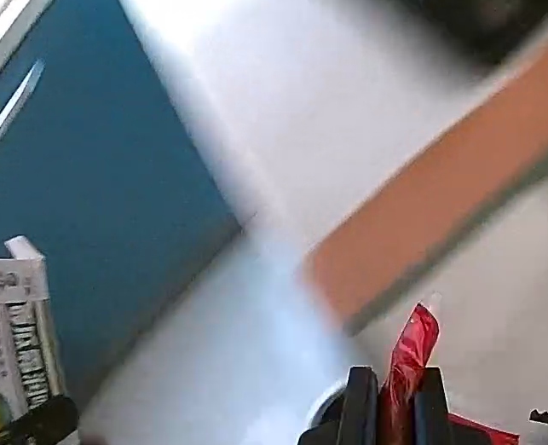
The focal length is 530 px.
So how much further back is the spot at pixel x=243, y=391 than the spot at pixel x=331, y=302, then? -> 92.0 cm.
So how much further back is the spot at pixel x=201, y=392 than the spot at pixel x=534, y=297, then? -> 102.9 cm.
So how much further back is the spot at pixel x=111, y=292 than the spot at pixel x=101, y=129, then? -> 29.5 cm.
Distance from the spot at pixel x=331, y=302 to the spot at pixel x=201, y=392? -> 106.9 cm.
How far away does the spot at pixel x=372, y=435 sit from the point where this was shot? -> 9.1 cm.
